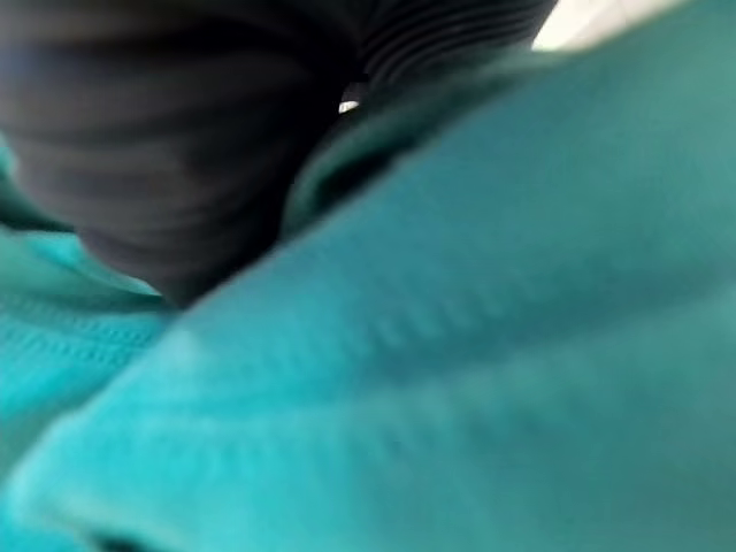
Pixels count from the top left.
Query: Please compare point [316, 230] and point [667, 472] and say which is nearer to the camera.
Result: Point [667, 472]
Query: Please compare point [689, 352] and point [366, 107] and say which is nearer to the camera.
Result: Point [689, 352]
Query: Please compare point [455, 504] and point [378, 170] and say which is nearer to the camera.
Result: Point [455, 504]
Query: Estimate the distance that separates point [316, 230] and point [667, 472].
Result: 0.053 metres
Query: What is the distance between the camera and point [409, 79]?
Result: 0.066 metres
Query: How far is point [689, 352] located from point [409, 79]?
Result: 0.058 metres
